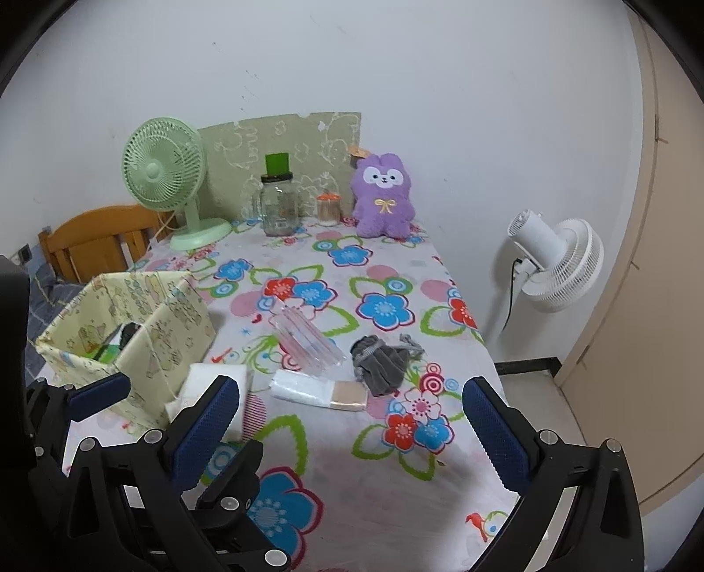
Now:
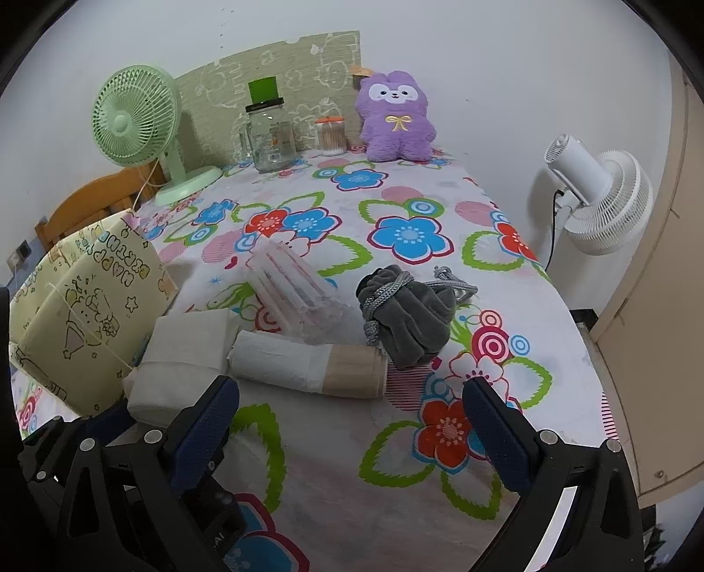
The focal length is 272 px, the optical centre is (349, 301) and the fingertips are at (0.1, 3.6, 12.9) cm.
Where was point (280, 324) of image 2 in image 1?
[300, 366]
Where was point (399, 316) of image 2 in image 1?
[375, 365]
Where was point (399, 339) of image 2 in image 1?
[375, 378]
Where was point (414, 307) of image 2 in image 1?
[384, 360]
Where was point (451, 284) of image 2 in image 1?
[408, 347]
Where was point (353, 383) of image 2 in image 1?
[347, 402]
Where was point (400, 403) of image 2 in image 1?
[374, 414]
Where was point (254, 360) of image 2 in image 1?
[286, 387]
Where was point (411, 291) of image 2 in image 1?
[383, 351]
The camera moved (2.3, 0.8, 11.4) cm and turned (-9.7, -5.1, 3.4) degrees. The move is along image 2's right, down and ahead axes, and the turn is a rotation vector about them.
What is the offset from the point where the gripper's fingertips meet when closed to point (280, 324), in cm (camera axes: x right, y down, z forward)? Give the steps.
In image 1: (300, 366)
Lens distortion: small
With the camera's turn undone = (300, 366) rotated by (9.7, 5.1, -3.4) degrees = (328, 320)
Parallax in x = 328 - 280 = 48 px
Pixels from centre = 328 - 349 = -21 px
Depth = (focal length * move right - pixels from centre * move ahead) / parallax = (272 * 2.3 - (-21) * 11.4) / 48 = (625.6 - (-239.4)) / 48 = 865 / 48 = 18.0 cm
Right of the camera: about -4.7 cm
Down from the camera: about 1.6 cm
Offset = (right, down, depth) - fingertips = (-4.7, 1.6, 18.0) - (0.1, 3.6, 12.9) = (-4.8, -2.0, 5.1) cm
Would the fingertips close on that exact spot? no
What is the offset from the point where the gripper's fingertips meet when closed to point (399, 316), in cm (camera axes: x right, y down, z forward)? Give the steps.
In image 1: (375, 365)
Lens distortion: small
With the camera's turn undone = (375, 365) rotated by (9.7, 5.1, -3.4) degrees = (401, 316)
Parallax in x = 401 - 399 = 2 px, too small to triangulate
Depth: about 14.5 cm
Right of the camera = (x - centre x) * depth / focal length = (399 - 349) * 14.5 / 272 = 2.7 cm
Down from the camera = (y - centre y) * depth / focal length = (316 - 301) * 14.5 / 272 = 0.8 cm
Offset = (right, down, depth) - fingertips = (2.7, 0.8, 14.5) - (0.1, 3.6, 12.9) = (2.6, -2.8, 1.6) cm
Would the fingertips close on that exact spot? no
